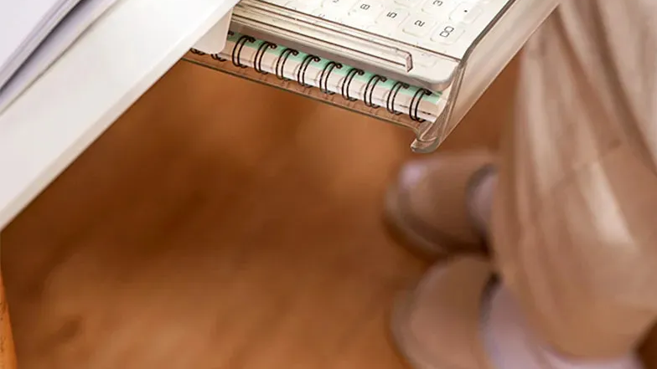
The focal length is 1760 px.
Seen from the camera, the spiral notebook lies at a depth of 88.2 cm.
